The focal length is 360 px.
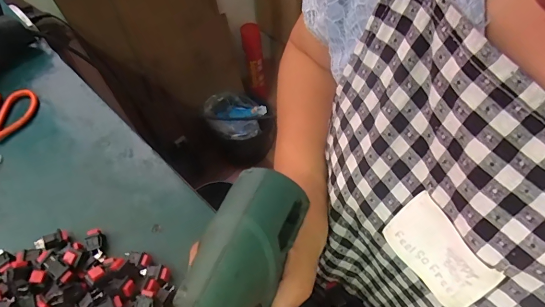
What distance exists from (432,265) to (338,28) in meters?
0.165

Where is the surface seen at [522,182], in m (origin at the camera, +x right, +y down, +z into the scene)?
(0.116, 0.013, 0.165)

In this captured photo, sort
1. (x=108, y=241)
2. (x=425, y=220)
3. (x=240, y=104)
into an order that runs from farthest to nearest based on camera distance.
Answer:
(x=240, y=104)
(x=108, y=241)
(x=425, y=220)

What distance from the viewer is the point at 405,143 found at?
20.9cm

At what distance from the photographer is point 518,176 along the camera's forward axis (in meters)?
0.166

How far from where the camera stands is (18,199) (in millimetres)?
352

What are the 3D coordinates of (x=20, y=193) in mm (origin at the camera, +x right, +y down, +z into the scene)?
(-251, 39, 355)

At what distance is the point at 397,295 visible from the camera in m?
0.248

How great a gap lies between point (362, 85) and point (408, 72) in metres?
0.034

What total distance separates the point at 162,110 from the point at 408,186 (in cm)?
92.1

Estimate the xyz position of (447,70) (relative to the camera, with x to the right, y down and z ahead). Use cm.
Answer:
(9.0, -4.3, 18.3)

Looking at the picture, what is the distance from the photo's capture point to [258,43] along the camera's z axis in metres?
1.075

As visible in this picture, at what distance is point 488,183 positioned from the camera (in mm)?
171

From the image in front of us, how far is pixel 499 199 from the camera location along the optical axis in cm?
16.9

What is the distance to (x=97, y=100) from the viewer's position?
0.426m

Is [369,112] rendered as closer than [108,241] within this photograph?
Yes

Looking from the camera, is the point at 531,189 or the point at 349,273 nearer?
the point at 531,189

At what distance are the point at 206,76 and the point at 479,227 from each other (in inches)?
38.61

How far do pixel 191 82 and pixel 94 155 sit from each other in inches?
27.52

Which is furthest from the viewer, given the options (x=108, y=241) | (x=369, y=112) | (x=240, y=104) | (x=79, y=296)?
(x=240, y=104)

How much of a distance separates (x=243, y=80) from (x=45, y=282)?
0.933 metres

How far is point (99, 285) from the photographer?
11.38 inches

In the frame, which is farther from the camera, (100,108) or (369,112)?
(100,108)
